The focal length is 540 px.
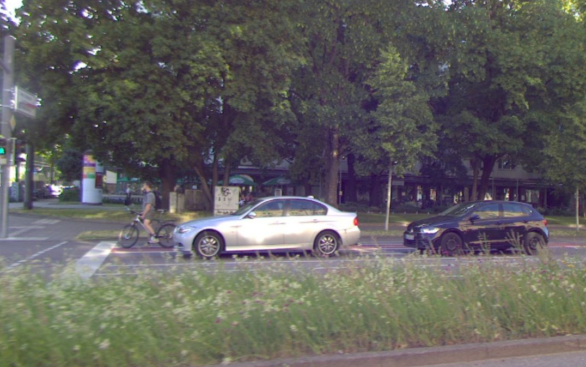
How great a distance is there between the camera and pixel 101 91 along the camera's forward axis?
22370 millimetres

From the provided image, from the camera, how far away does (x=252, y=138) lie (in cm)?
2349

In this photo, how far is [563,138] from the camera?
25.1 meters

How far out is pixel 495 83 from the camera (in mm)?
27023

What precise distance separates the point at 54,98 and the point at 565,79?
22951 mm

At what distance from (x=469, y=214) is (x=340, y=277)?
796 cm

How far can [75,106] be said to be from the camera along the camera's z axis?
22.7m

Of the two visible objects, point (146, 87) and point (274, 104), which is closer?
point (146, 87)

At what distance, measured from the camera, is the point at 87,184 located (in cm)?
4403

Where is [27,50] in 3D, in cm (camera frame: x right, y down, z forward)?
(-1027, -498, 2285)

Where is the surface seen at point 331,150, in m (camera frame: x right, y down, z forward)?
(2.16, -1.73, 29.37)

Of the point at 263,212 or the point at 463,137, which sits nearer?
the point at 263,212

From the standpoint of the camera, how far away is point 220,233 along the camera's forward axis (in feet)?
41.3

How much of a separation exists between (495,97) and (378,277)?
24630mm

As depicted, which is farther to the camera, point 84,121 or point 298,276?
point 84,121

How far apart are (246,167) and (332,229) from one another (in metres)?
49.5

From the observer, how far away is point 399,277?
6.30 metres

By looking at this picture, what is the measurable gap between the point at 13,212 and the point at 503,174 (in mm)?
59017

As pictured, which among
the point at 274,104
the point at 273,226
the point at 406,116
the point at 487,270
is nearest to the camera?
the point at 487,270

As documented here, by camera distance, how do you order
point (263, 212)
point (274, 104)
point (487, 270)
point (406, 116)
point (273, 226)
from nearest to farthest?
1. point (487, 270)
2. point (273, 226)
3. point (263, 212)
4. point (406, 116)
5. point (274, 104)

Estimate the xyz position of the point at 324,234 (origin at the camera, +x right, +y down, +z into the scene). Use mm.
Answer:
(795, 1169, 12903)

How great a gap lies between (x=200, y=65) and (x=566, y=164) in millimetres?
17552

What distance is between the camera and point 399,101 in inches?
830
